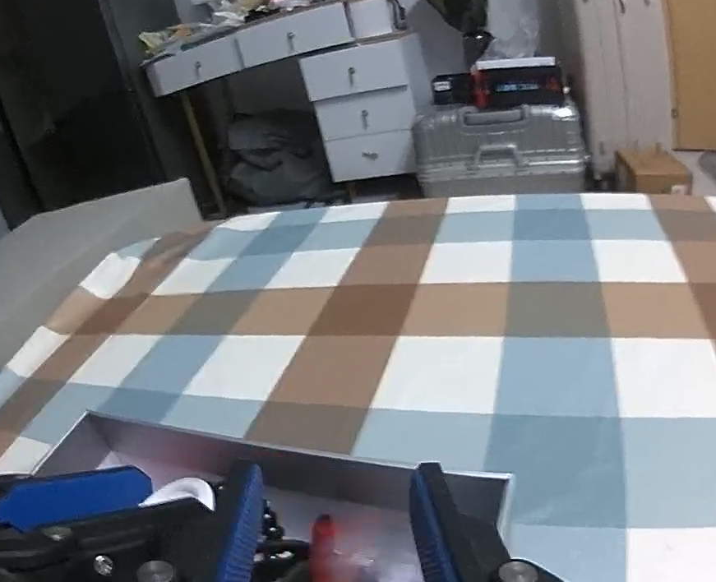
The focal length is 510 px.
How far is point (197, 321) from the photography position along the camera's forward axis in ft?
1.27

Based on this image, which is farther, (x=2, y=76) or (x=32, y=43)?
(x=2, y=76)

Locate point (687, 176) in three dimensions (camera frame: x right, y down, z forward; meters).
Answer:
(0.875, -0.327, 1.123)

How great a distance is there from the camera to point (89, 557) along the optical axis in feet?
0.31

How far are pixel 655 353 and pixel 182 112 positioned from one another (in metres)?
2.09

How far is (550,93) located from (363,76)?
613 mm

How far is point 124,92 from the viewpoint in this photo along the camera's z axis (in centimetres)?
173.4

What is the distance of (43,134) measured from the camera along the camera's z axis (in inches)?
78.71

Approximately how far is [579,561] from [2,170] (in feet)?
9.73

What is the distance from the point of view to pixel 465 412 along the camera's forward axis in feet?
0.80

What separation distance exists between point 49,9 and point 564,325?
2242 mm

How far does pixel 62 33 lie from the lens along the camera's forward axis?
1.63m

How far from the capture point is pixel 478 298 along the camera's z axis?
0.33m

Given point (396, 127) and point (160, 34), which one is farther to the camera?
point (160, 34)

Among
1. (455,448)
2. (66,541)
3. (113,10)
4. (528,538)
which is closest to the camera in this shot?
(66,541)

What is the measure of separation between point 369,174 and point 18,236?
1.24 meters

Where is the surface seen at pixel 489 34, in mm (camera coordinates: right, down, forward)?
(476, -932, 1626)

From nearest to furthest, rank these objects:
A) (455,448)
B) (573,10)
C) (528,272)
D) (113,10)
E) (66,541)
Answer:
(66,541) → (455,448) → (528,272) → (573,10) → (113,10)

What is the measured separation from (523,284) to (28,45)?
7.681ft

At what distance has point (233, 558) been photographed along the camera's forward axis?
0.261ft

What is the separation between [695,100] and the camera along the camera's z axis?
161.7 centimetres

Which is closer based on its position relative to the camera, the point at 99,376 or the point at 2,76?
the point at 99,376

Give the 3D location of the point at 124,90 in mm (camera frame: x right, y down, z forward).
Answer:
(-894, -808, 1725)
